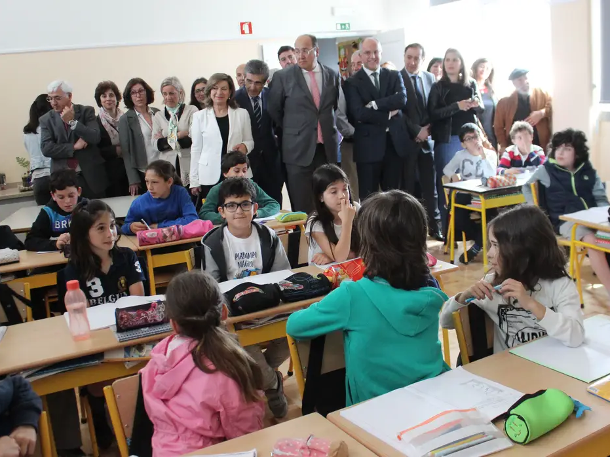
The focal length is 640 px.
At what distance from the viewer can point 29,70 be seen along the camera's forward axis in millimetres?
6543

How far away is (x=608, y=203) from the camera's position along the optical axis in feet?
14.4

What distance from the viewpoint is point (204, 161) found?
194 inches

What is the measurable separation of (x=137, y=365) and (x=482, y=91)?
5382mm

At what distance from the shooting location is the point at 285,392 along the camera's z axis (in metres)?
3.11

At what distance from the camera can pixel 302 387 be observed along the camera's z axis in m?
2.00

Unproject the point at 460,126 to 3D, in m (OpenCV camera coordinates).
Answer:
(1.41, -0.92, 5.80)

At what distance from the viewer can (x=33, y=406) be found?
5.54ft

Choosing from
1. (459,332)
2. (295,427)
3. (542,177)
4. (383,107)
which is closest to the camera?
(295,427)

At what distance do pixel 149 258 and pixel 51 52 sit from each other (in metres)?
4.00

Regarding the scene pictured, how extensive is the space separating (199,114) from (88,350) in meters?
3.10

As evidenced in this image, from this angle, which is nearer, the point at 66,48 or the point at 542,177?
the point at 542,177

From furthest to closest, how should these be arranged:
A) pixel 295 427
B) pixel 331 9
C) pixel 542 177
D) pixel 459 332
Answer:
pixel 331 9 → pixel 542 177 → pixel 459 332 → pixel 295 427

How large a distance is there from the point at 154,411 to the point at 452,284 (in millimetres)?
3269

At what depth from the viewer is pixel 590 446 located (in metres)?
1.44

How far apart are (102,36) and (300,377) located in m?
5.87

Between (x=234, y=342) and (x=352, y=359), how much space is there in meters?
0.34

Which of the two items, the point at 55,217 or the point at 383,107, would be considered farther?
the point at 383,107

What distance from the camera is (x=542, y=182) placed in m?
4.47

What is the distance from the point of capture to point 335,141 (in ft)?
17.3

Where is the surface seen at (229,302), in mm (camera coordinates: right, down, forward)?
(-285, 279, 2425)

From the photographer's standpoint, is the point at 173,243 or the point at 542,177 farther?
the point at 542,177

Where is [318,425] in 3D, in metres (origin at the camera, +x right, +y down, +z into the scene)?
(0.03, 0.47, 1.52)
